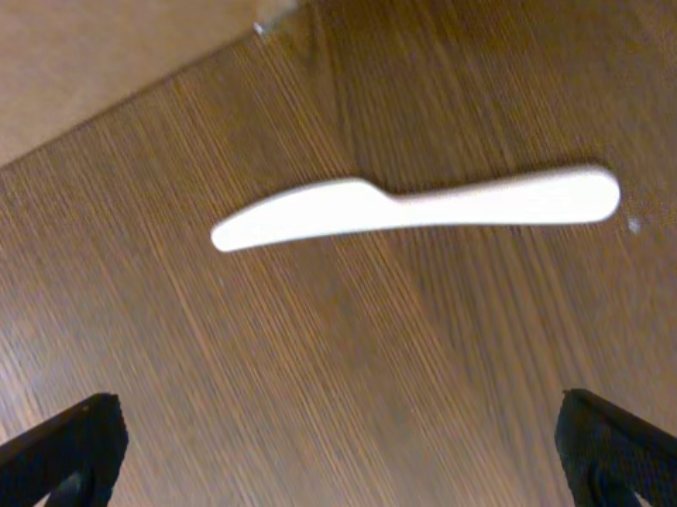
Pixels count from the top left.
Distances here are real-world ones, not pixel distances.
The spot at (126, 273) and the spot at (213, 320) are 47 millimeters apart.
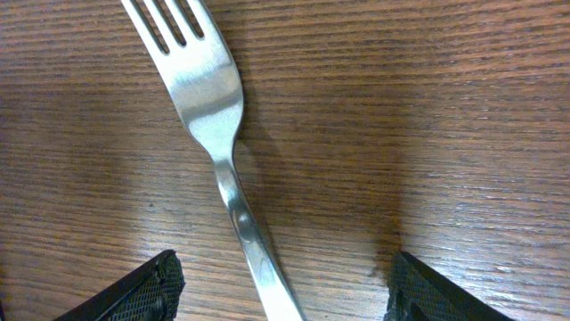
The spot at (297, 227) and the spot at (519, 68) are 82 millimeters apart.
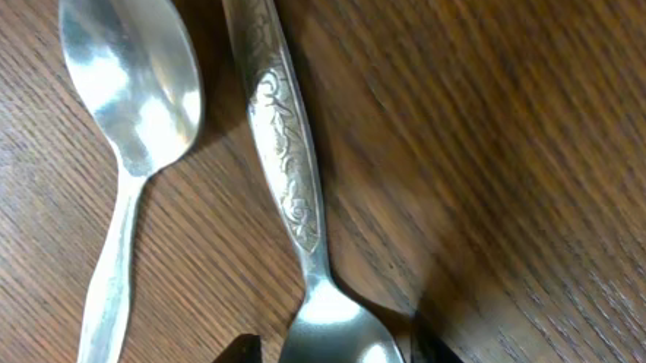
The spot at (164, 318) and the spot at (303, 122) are 56 millimeters apart.
